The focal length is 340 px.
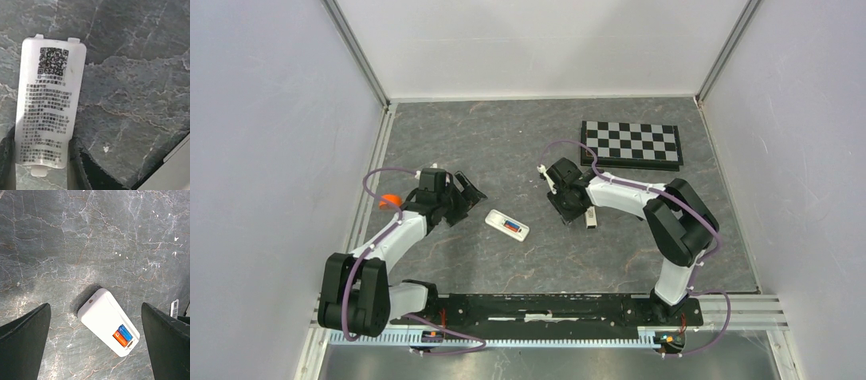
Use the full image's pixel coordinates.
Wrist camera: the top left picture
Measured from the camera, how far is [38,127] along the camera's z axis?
14.0cm

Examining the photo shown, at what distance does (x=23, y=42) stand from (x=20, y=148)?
0.05m

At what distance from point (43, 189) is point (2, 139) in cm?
4.1

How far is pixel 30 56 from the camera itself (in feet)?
0.41

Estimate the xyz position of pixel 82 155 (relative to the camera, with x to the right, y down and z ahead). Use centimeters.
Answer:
(-0.5, 2.1, 11.9)

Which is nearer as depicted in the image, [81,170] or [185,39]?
[81,170]

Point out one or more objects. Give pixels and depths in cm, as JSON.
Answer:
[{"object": "small white battery cover", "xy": [49, 93], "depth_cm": 13.3}]

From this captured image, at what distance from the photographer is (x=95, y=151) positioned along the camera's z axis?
0.15 meters

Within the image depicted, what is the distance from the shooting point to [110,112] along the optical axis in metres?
0.14

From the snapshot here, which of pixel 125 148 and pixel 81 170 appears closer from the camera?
pixel 81 170

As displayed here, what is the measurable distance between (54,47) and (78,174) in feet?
0.16

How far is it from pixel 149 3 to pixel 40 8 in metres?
0.04

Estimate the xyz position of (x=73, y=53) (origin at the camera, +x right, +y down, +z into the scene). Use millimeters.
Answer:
(-8, -16, 128)

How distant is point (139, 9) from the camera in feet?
0.41

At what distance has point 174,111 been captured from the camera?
149mm

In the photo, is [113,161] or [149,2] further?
[113,161]

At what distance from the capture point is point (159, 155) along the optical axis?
0.525 ft

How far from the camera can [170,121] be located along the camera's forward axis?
0.15 metres
